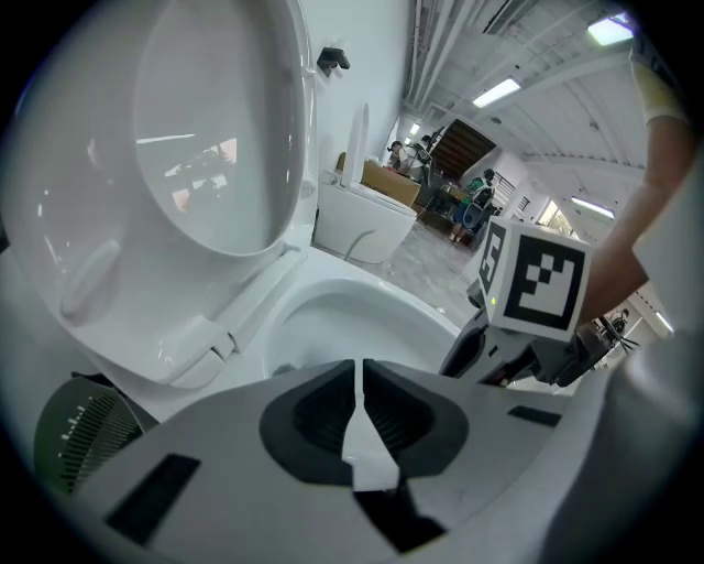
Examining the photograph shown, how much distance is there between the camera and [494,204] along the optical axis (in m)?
3.459

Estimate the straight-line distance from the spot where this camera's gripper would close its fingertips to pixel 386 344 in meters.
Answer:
0.319

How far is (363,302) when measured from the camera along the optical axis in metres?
0.375

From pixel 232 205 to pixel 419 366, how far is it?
1.561ft

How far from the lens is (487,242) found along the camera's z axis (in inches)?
4.56

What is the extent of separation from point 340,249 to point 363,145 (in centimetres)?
81.2

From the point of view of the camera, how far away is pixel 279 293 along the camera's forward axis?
230 millimetres

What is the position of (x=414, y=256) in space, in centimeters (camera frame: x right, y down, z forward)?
(63.3, -26.5, 175.3)

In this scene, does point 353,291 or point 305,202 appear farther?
point 353,291

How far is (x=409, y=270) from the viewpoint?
4.720ft

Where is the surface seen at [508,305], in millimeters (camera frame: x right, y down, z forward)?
(90, 15, 77)

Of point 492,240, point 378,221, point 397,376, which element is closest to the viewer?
point 397,376

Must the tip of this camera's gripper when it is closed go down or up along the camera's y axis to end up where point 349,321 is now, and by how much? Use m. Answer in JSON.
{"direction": "down", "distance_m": 0.048}

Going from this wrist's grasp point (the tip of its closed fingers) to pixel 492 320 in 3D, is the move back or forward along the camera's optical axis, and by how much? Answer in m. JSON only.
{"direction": "back", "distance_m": 0.027}

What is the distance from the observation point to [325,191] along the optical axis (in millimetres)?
947

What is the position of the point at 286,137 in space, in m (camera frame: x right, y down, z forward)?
(-0.099, -0.203, 0.182)

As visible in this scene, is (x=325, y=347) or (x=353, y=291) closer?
(x=353, y=291)

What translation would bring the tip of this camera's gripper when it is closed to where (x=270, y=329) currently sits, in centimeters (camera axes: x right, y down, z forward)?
(-12.1, 1.2, 8.9)

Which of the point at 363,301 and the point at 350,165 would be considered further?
the point at 350,165

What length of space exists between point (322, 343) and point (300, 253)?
23.6 centimetres

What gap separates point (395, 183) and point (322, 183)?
2.757 feet

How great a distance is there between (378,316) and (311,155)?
0.361m

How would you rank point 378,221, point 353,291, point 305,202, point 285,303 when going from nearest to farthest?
point 285,303 < point 305,202 < point 353,291 < point 378,221

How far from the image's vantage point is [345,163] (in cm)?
83.3

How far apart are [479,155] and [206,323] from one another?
606.9 centimetres

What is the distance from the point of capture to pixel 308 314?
0.365 meters

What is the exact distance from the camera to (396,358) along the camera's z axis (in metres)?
0.389
